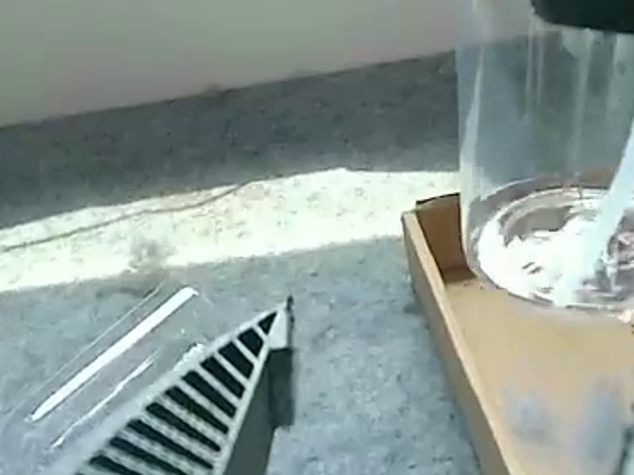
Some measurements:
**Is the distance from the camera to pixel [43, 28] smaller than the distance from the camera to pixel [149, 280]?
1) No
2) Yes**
1

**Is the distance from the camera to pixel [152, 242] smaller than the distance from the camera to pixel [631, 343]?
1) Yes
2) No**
2

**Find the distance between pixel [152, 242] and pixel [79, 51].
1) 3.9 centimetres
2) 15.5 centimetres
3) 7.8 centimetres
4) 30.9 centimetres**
2

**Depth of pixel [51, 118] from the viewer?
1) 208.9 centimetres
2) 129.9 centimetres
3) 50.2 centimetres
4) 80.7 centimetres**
3

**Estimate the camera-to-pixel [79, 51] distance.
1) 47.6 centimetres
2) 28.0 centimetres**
1

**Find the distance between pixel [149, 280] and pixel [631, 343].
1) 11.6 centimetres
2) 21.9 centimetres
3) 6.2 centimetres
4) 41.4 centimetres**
2

